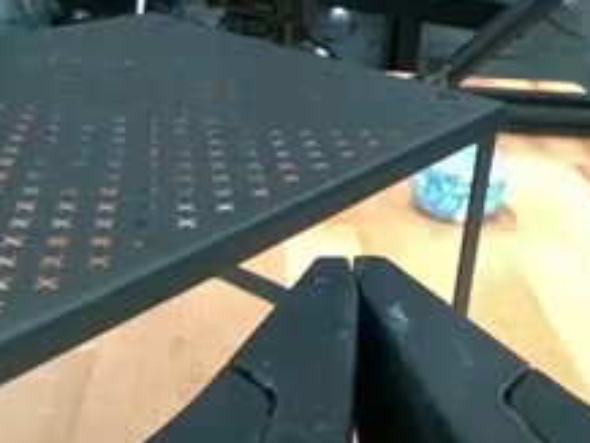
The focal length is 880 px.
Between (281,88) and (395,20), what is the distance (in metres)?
0.75

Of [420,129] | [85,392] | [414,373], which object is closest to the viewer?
[414,373]

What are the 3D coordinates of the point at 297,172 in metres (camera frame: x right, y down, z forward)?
(0.001, -0.016, 0.286)

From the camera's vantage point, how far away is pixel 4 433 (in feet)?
1.19

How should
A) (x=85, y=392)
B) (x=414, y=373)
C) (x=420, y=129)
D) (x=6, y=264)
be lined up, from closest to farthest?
(x=414, y=373) → (x=6, y=264) → (x=420, y=129) → (x=85, y=392)

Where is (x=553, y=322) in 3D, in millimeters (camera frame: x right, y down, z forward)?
(138, 53, 486)

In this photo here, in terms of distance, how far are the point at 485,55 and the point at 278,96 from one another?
437mm

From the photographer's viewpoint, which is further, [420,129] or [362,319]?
[420,129]

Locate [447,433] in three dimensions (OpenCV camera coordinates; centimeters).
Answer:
(1.1, 1.6, 6.8)

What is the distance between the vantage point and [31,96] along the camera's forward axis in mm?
335

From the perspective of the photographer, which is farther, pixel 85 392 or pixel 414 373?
pixel 85 392

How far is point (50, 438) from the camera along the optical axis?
36.3cm

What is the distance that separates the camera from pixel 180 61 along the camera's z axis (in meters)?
0.39

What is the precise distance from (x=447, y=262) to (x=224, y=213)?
0.31 meters

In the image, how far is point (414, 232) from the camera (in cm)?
57.4

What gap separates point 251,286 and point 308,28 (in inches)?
13.25

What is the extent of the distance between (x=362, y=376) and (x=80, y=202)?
0.18 m

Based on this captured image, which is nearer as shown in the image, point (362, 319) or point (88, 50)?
point (362, 319)

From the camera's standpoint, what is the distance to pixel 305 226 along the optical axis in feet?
0.89

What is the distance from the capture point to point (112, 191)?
0.26m

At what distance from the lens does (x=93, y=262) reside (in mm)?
221

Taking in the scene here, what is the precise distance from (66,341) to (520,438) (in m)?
0.15

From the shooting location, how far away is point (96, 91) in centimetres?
34.8
